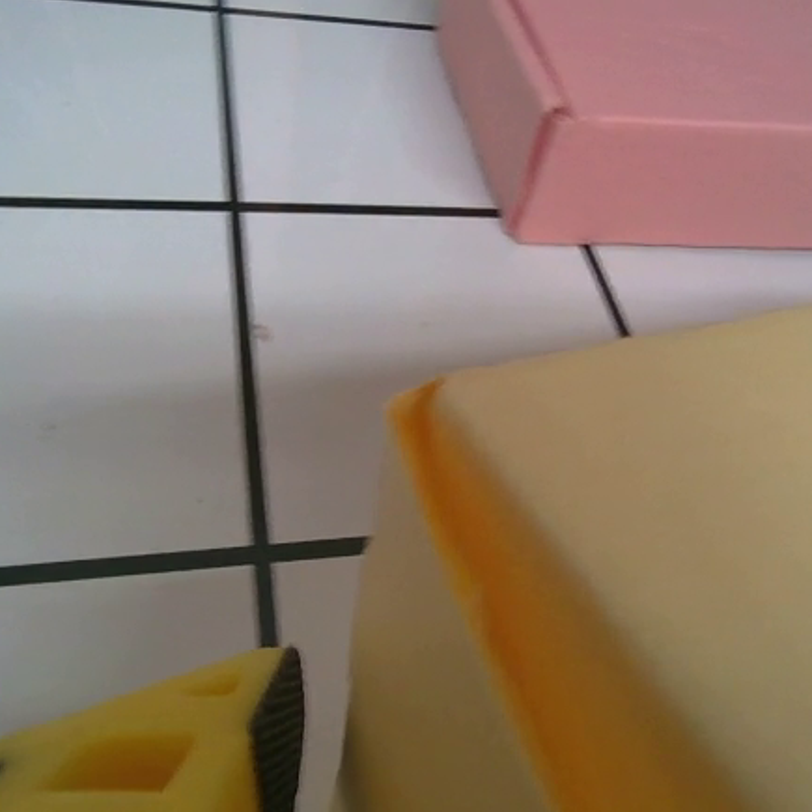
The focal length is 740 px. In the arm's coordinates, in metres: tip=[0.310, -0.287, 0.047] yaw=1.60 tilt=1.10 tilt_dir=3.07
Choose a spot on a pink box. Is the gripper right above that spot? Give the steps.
Pink box: at (672, 103)
Going straight down, the gripper lands at: (359, 754)
Error right in the picture ≈ 0.067 m
Error up in the picture ≈ 0.149 m
Picture right, in the arm's axes = (cos(yaw), sin(yaw)) = (cos(1.60), sin(1.60)) = (-0.029, 1.000)
Picture up, in the arm's axes = (-sin(yaw), cos(yaw)) = (-1.000, -0.029)
Move = error right · picture right + error up · picture up = 0.067 · (-0.029, 1.000) + 0.149 · (-1.000, -0.029) = (-0.151, 0.063) m
Target = tip + move = (0.310, -0.287) + (-0.151, 0.063) = (0.159, -0.224) m
Distance to move = √((-0.151)² + 0.063²) = 0.164 m
Lined up (within 0.02 m)? 0.164 ≥ 0.02, so no
